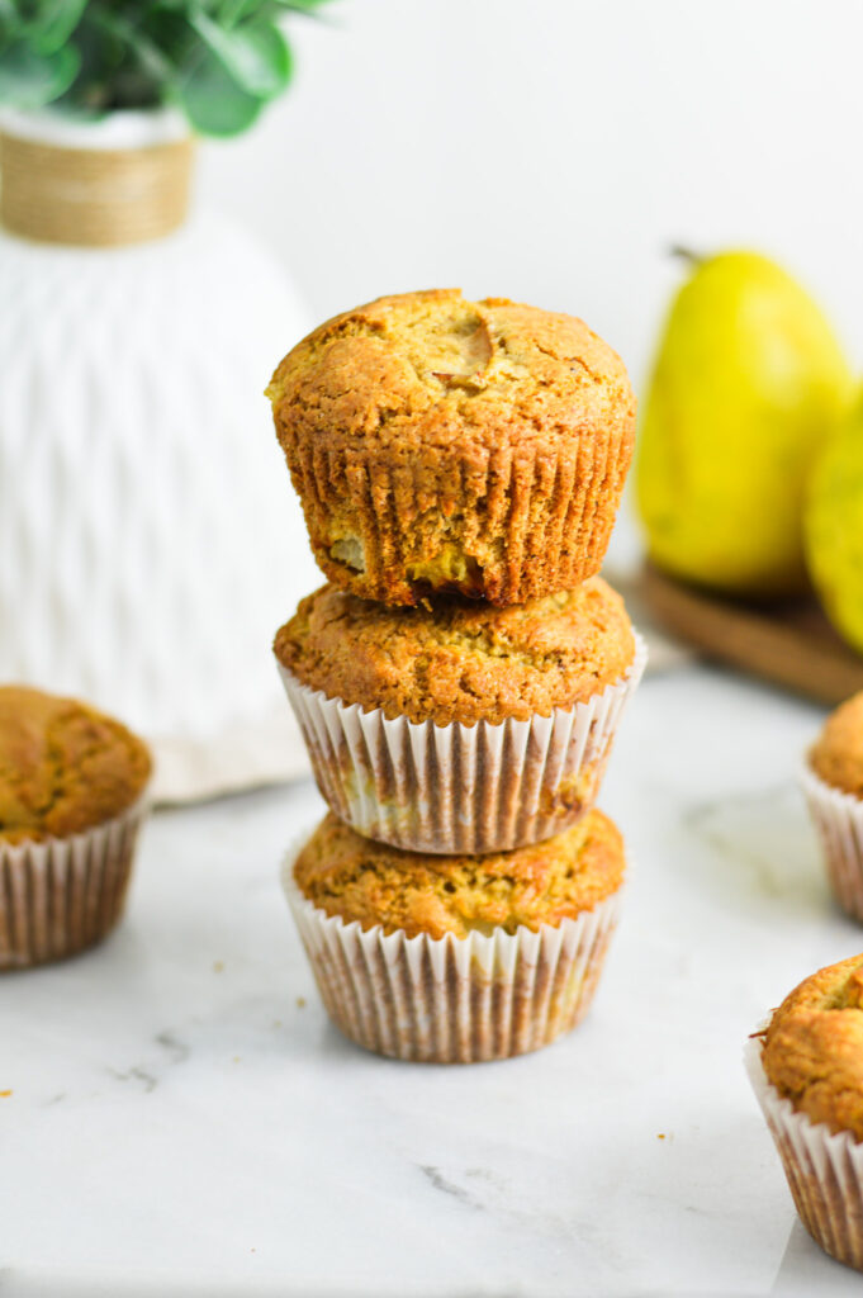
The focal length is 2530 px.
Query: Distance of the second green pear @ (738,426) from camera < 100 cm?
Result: yep
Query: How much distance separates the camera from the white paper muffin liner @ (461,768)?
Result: 50.2 cm
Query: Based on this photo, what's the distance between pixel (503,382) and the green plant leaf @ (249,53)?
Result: 17.4 cm
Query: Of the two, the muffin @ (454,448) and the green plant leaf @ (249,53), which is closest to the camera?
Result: the muffin
